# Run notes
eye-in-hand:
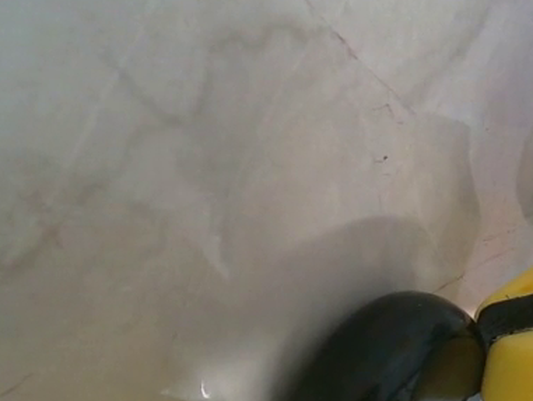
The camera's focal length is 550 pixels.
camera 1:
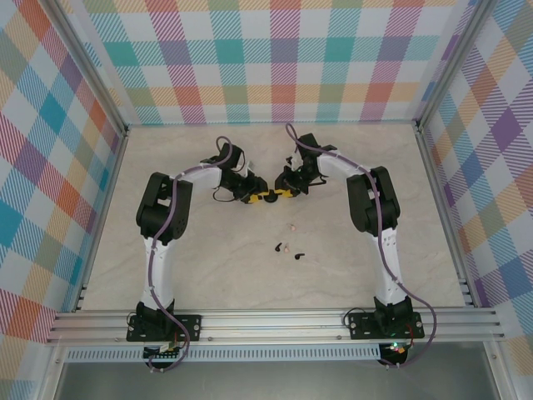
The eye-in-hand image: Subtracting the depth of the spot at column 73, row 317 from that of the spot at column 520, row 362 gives 28 mm.
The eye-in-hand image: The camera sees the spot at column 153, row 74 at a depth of 64 mm.
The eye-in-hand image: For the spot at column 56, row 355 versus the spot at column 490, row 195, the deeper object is the spot at column 490, row 195.
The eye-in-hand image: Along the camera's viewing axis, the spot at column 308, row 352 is 97 mm out.
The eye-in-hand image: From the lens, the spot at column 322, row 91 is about 81 mm away.
